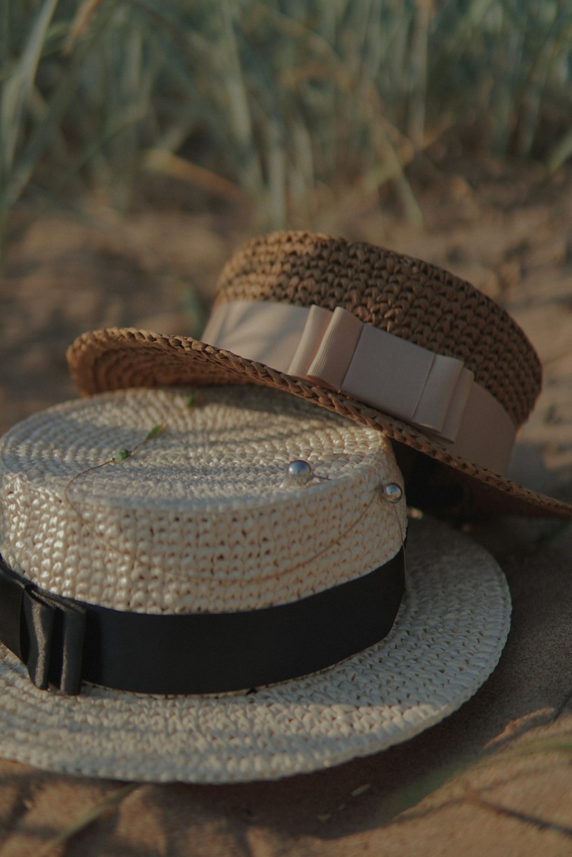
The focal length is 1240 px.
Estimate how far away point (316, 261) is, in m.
0.693
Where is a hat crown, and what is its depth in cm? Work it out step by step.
Position in the image: (393, 303)
Endpoints: (243, 247), (539, 363)
Span in pixels = sqrt((539 - 243)^2 + (363 - 247)^2) = 318 px
Actual span: about 17.7 cm
Distance = focal length * actual span / span in pixels = 1240 * 17.7 / 318 = 69.0 cm
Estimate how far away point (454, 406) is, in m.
0.674
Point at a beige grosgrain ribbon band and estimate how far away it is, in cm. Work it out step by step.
Position in the image: (369, 370)
Endpoints: (217, 309), (513, 432)
Span in pixels = sqrt((513 - 217)^2 + (432 - 309)^2) = 321 px
Actual span: about 17.3 cm
Distance = focal length * actual span / span in pixels = 1240 * 17.3 / 321 = 66.8 cm
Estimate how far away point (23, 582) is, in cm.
63.4
